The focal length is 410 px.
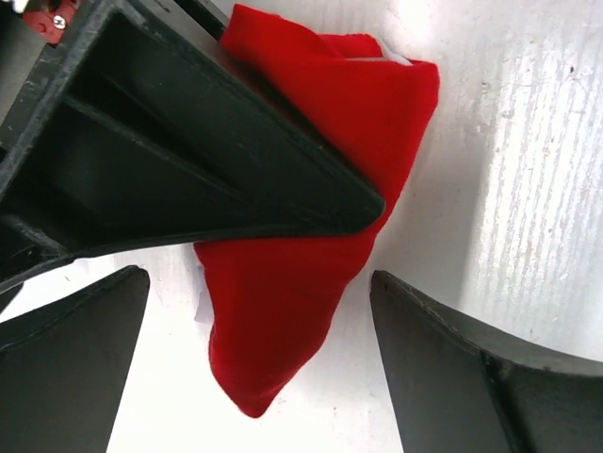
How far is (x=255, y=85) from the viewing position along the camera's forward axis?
8.8 centimetres

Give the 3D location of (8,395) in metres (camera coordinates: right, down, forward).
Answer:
(-0.053, 0.030, 0.068)

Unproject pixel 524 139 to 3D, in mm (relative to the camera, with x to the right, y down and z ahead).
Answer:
(68, -27, 129)

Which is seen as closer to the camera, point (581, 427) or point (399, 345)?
point (581, 427)

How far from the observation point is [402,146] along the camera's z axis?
0.346ft

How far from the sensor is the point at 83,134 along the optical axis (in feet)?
0.279

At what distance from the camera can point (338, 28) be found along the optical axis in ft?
0.433

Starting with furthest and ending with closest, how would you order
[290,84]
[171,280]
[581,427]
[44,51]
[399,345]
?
1. [171,280]
2. [399,345]
3. [290,84]
4. [44,51]
5. [581,427]

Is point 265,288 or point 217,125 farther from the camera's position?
point 265,288

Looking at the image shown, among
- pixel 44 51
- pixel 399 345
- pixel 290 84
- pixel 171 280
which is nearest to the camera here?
pixel 44 51

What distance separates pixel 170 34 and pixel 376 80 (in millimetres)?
48

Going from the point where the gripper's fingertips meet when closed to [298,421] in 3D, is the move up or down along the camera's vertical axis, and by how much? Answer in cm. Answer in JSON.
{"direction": "down", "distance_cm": 7.0}

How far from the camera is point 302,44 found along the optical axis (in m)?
0.096

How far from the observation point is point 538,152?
0.423 feet

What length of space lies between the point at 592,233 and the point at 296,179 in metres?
0.098

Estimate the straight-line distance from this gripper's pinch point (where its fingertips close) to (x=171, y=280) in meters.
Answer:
0.052

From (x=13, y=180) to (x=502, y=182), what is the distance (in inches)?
5.34

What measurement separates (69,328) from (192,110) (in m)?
0.057

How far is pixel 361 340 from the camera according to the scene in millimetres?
164

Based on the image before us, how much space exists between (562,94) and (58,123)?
0.134 m

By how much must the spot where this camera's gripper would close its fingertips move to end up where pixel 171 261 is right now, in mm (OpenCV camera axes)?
(-41, -3, 27)

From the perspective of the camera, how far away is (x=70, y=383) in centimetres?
9.0

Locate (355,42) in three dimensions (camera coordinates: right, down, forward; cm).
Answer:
(1.4, -4.8, 10.8)

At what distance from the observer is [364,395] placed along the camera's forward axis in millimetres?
171

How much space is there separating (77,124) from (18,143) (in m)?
0.012

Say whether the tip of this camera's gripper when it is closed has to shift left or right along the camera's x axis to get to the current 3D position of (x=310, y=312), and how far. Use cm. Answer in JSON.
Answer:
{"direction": "right", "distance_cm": 1.9}
